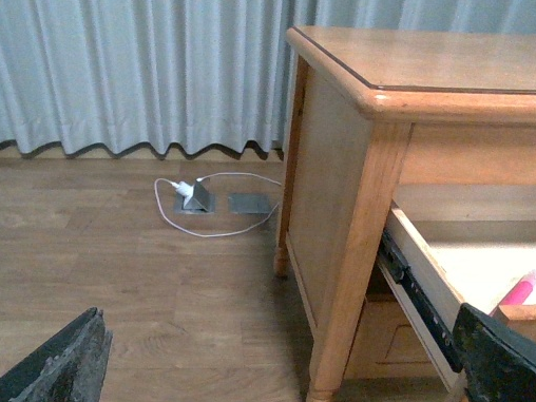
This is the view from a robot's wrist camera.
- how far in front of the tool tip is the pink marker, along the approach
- 10.8in.
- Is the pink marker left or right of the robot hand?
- Right.
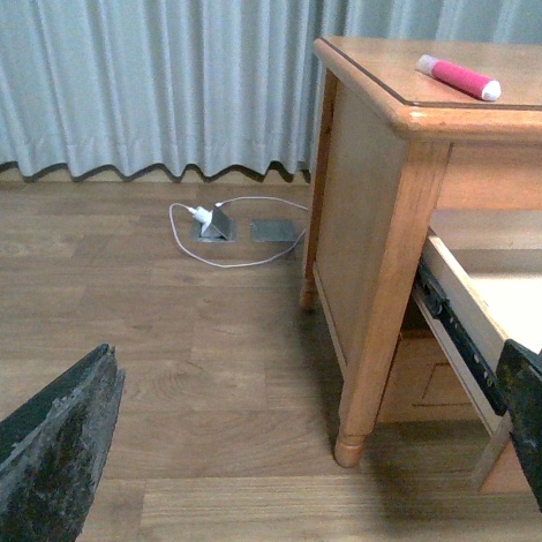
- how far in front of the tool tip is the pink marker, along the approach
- 12.7in.
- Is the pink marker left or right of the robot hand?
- Right.
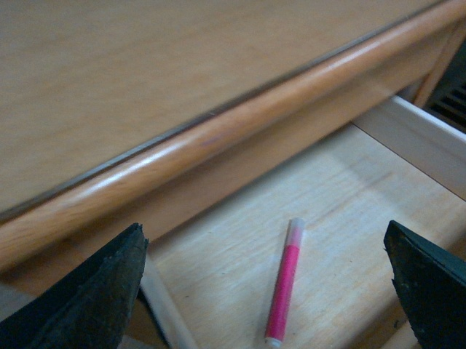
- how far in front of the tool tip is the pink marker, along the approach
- 4.6in.
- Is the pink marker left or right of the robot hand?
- Right.
